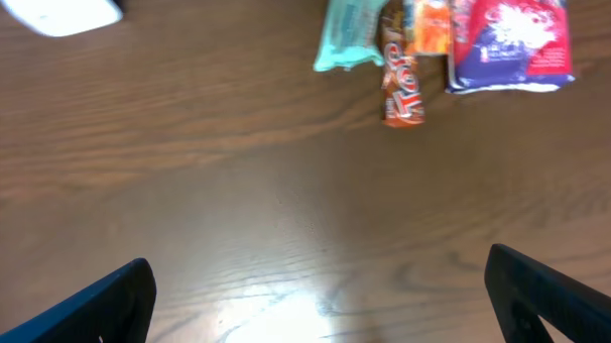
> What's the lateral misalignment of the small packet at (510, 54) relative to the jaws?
8.6in right to line up with the small packet at (510, 54).
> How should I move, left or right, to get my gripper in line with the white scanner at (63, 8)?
The answer is left.
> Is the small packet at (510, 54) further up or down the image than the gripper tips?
In the image, the small packet at (510, 54) appears further up.
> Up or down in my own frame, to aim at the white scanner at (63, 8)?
In the picture, up.
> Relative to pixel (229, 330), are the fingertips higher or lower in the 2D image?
In the 2D image, the fingertips appear higher than pixel (229, 330).
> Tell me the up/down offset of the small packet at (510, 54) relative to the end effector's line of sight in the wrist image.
It's 1.1in up.
